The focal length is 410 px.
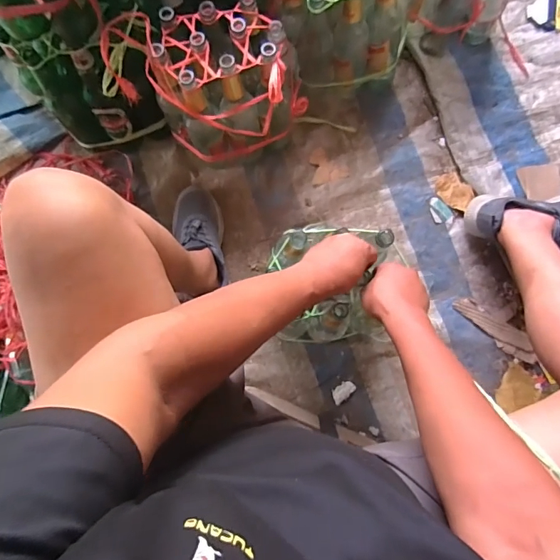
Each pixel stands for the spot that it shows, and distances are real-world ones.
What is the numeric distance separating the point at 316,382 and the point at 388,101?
0.631m

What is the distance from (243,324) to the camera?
0.377 metres

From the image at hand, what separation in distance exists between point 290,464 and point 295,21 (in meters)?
0.806

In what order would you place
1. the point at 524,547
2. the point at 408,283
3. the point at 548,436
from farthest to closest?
the point at 408,283
the point at 548,436
the point at 524,547

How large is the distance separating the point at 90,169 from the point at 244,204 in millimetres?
336

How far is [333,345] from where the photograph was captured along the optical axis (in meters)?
0.844

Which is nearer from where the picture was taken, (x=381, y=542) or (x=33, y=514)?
(x=33, y=514)

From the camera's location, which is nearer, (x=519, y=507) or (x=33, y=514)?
(x=33, y=514)

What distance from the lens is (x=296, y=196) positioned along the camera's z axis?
87.5 centimetres

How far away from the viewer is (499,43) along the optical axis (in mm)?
900

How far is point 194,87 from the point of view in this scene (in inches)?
25.62

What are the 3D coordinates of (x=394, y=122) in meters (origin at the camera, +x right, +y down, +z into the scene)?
(0.252, -0.347, 0.895)

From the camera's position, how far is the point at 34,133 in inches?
35.00

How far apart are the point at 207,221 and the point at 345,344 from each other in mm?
379

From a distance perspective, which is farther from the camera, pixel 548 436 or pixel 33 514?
pixel 548 436

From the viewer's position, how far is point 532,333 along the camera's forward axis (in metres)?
0.586

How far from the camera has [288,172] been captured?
88.5 centimetres

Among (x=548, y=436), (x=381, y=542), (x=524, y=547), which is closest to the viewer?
(x=381, y=542)

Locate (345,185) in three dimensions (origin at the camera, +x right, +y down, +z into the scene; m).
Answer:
(0.142, -0.205, 0.881)

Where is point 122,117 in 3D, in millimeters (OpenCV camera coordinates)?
(-306, -316, 795)

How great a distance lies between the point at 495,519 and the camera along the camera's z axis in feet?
1.024

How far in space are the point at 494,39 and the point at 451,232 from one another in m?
0.441

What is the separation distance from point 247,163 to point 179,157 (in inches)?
5.78
